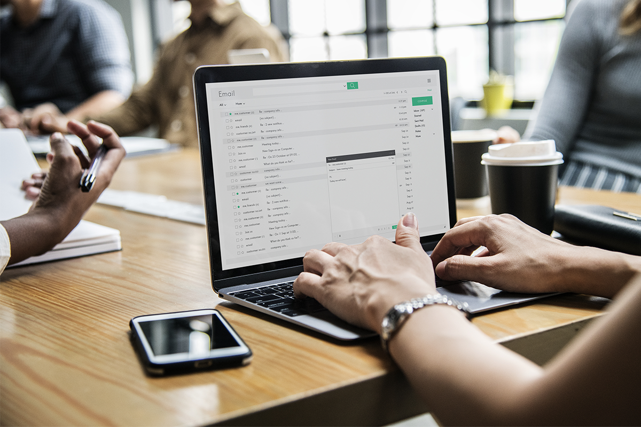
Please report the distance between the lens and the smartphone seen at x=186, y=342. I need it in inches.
Approximately 30.8in.
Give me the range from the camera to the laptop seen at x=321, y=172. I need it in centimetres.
Approximately 95.4cm.
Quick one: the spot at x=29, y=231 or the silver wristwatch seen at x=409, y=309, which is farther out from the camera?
The spot at x=29, y=231.
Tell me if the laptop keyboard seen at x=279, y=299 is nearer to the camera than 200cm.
Yes.
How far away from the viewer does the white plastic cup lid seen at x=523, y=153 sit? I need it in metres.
Approximately 1.051m.
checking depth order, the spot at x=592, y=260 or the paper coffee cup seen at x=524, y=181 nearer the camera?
The spot at x=592, y=260.
